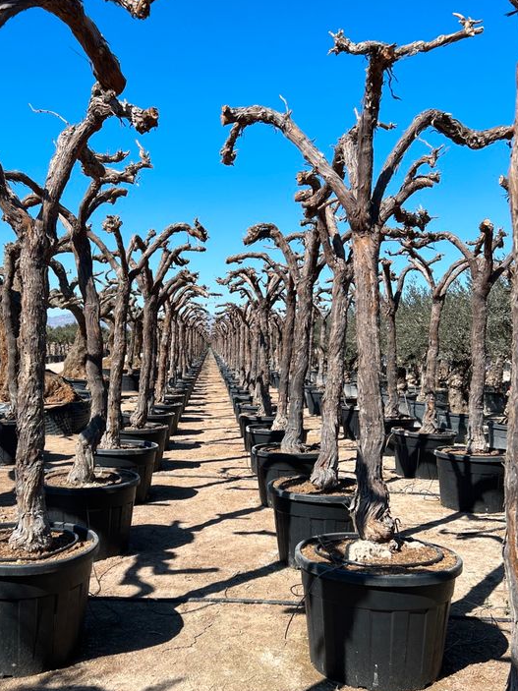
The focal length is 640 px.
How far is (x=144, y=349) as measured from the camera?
42.6 feet

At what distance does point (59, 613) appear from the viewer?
4.15 m

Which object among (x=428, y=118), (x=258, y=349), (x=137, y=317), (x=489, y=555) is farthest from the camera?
(x=137, y=317)

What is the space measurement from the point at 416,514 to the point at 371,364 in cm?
438

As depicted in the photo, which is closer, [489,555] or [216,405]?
[489,555]

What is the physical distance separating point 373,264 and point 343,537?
2.23m

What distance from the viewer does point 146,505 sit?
919 centimetres

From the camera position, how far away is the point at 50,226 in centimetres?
526

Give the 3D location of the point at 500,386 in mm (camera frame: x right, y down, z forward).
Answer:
(7700, 1342, 20910)

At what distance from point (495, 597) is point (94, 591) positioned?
142 inches

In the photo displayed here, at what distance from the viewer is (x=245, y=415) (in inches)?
581

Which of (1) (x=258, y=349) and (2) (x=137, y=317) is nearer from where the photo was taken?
(1) (x=258, y=349)

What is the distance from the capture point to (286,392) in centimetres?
1201

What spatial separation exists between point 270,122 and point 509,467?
14.0 feet

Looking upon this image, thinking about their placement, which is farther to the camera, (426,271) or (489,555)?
(426,271)

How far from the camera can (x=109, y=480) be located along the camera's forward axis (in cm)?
717

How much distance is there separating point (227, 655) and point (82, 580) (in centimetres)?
117

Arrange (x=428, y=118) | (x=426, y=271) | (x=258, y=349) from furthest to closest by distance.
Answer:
(x=258, y=349) > (x=426, y=271) > (x=428, y=118)

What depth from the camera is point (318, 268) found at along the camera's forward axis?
951 cm

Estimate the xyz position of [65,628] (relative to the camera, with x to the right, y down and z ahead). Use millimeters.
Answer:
(-1326, 1939, 4225)

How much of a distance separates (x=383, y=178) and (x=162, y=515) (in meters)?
5.39

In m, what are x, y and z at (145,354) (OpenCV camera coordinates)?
(-2.31, 0.18, 13.03)

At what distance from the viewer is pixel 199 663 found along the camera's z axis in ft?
14.2
